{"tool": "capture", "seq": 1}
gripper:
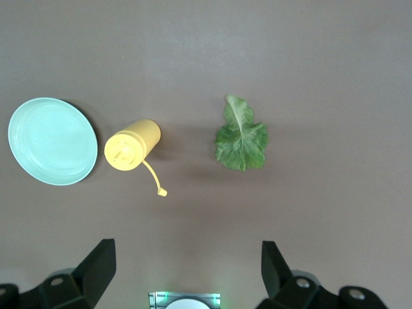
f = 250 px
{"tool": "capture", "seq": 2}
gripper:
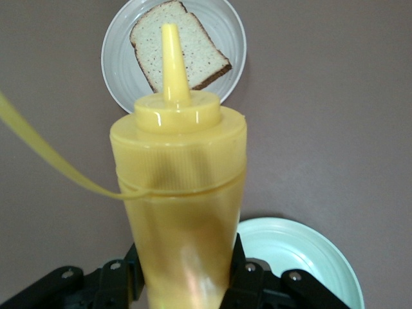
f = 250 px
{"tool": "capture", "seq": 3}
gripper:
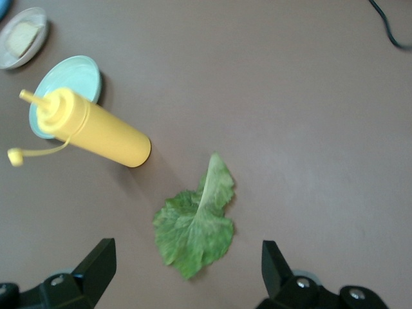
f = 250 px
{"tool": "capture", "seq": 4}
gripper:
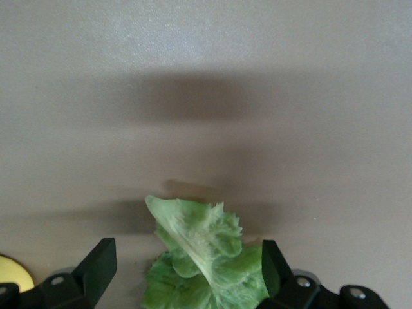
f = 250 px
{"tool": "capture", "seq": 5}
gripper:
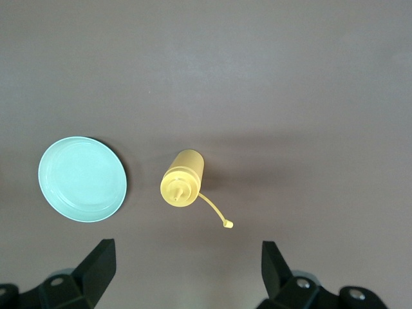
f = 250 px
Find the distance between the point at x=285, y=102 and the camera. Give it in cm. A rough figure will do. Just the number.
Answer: 52
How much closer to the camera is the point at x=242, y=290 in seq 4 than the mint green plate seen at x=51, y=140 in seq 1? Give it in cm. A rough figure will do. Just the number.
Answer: 36
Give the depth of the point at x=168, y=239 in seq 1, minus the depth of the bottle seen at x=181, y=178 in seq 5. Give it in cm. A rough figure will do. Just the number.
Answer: 25
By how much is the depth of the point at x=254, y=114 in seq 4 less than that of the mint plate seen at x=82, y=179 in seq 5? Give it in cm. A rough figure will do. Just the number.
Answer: 40
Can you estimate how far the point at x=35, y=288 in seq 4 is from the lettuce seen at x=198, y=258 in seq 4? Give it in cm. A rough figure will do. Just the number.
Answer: 9
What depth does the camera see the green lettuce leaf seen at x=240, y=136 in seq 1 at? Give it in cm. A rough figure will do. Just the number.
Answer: 53
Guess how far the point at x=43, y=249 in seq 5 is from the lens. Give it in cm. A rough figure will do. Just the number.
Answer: 62
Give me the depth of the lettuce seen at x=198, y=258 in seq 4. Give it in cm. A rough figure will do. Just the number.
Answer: 17
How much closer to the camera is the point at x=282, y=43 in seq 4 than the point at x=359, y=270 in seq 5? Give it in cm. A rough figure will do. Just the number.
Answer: 45
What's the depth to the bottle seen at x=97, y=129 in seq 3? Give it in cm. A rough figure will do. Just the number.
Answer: 33
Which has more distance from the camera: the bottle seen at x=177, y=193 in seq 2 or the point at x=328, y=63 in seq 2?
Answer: point at x=328, y=63 in seq 2
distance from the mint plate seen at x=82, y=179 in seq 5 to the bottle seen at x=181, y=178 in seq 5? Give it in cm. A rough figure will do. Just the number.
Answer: 30
